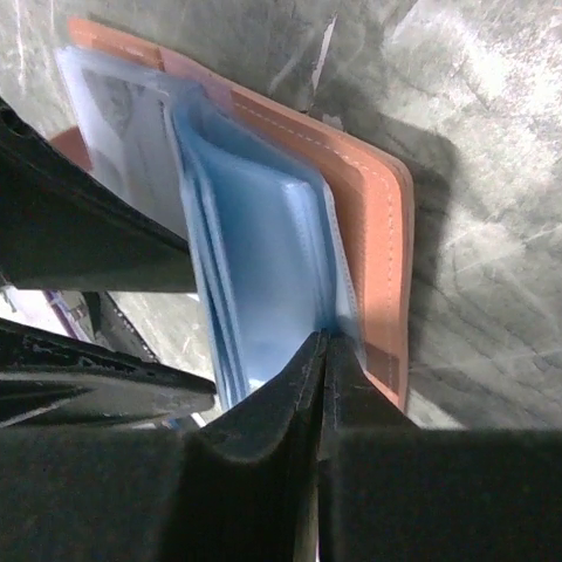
Input: Would the tool's pointing direction hit within 30 millimetres of the wallet at (368, 176)?
Output: No.
Input: Estimate depth: the wallet at (368, 176). Tell me briefly.
Output: The depth of the wallet at (368, 176) is 109 millimetres.
